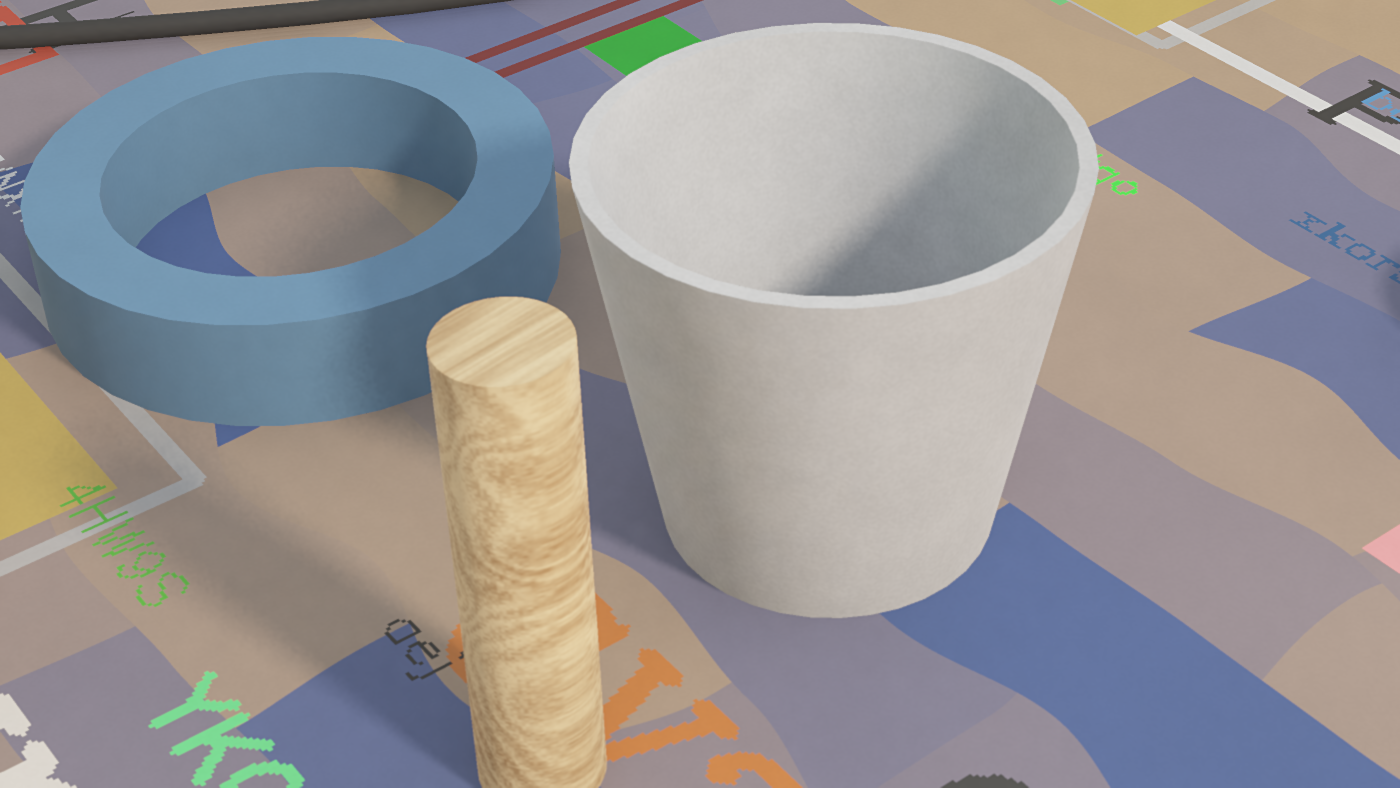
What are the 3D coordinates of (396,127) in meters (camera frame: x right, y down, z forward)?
(-0.066, -0.058, 0.505)

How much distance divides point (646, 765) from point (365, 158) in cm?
19.0

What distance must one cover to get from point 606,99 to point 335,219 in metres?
0.126

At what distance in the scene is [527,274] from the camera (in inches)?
18.14

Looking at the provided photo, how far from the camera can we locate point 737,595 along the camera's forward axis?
40.3 centimetres

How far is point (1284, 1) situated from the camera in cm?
56.4

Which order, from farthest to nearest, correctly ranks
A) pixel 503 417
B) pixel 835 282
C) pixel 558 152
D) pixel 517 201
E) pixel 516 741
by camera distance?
pixel 558 152 > pixel 517 201 > pixel 835 282 > pixel 516 741 > pixel 503 417

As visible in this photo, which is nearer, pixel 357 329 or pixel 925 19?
pixel 357 329

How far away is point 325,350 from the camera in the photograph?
43.5cm

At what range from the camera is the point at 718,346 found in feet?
1.166

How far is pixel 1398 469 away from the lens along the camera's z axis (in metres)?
0.426

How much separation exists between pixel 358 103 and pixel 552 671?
0.642ft

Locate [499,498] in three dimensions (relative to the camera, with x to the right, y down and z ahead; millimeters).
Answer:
(-28, 15, 325)

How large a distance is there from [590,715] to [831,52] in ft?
0.416

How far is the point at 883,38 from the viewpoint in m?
0.406

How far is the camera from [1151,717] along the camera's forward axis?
0.379m

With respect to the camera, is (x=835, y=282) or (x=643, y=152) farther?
(x=835, y=282)

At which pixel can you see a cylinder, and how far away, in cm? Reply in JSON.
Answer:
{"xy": [520, 540], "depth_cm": 33.0}
